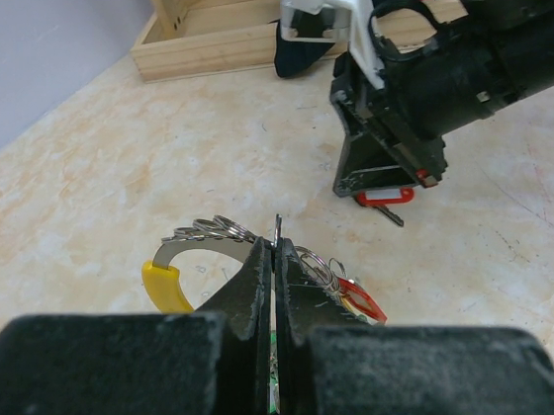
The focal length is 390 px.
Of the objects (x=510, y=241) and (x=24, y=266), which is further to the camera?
(x=24, y=266)

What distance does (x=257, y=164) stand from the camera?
0.403 metres

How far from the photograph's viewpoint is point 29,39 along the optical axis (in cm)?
51.7

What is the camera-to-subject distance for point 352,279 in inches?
11.82

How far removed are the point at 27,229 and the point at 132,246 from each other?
0.138 m

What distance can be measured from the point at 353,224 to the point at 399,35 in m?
0.282

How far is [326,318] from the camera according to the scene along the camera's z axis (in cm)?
7.9

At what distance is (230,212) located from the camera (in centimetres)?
36.8

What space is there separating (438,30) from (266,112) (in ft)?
0.822

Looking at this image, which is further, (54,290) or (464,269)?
(54,290)

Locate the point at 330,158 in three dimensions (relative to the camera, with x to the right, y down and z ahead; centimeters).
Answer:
(5.4, -4.9, 38.8)

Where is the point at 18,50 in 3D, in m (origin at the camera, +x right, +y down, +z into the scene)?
(-0.351, -0.213, 0.511)

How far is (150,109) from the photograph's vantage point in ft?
1.682

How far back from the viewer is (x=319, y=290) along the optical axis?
9.7 cm

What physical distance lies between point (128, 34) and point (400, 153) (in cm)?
56.6

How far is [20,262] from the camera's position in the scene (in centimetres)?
37.9

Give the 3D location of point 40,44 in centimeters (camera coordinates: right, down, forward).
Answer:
(-33.4, -22.9, 53.0)

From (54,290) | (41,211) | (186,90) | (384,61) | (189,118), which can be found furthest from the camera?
(186,90)

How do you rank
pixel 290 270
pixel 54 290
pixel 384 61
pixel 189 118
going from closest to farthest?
1. pixel 290 270
2. pixel 384 61
3. pixel 54 290
4. pixel 189 118

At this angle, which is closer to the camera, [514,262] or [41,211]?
[514,262]

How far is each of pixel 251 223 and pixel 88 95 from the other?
1.277 ft

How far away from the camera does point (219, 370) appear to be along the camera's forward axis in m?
0.039

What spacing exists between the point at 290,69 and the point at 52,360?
48.4 centimetres
